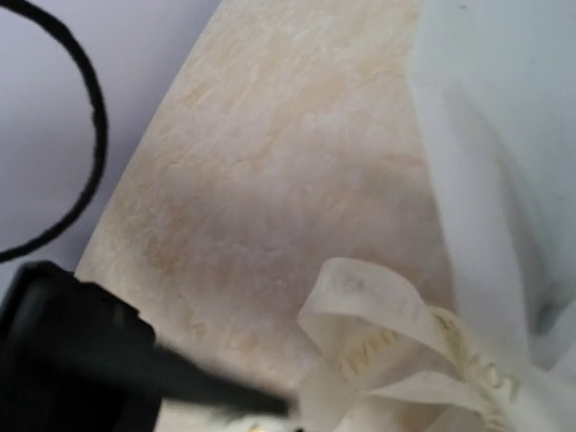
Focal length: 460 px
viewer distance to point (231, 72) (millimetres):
493
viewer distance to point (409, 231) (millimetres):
257
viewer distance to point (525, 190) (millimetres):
183
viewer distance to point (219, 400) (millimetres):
108
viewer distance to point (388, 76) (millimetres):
316
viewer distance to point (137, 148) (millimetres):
614
